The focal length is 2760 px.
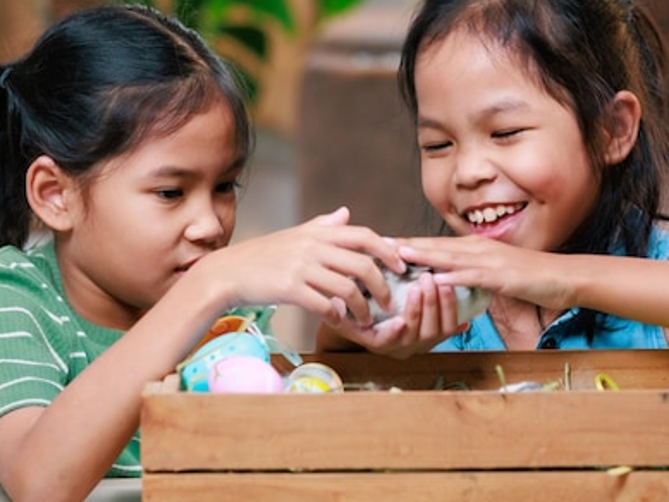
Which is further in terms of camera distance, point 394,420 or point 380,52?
point 380,52

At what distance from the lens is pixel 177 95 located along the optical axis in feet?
8.19

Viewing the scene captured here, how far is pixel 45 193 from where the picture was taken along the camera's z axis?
8.49ft

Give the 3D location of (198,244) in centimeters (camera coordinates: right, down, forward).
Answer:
(-12, -1, 249)

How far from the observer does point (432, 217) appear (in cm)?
308

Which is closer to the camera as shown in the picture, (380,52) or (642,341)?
(642,341)

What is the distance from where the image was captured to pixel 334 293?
6.54 ft

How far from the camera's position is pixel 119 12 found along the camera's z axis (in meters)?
2.58

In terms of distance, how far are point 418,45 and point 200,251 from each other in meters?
0.31

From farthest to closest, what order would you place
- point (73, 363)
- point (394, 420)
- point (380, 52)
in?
point (380, 52) → point (73, 363) → point (394, 420)

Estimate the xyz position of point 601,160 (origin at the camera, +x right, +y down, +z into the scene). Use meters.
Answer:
(0.25, -0.08, 2.58)

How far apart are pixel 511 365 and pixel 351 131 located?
2.83 meters

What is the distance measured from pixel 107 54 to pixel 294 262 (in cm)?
58

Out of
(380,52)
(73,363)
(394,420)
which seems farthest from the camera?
(380,52)

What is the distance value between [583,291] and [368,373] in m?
0.21

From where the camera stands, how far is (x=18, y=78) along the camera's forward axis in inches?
103

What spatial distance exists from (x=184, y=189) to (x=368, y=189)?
8.29 feet

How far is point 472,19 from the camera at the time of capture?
101 inches

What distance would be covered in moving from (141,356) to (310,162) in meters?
3.07

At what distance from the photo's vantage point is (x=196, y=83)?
2517 mm

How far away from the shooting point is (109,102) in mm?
2501

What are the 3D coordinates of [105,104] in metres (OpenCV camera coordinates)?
(-0.21, -0.13, 2.50)

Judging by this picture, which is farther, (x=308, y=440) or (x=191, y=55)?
(x=191, y=55)
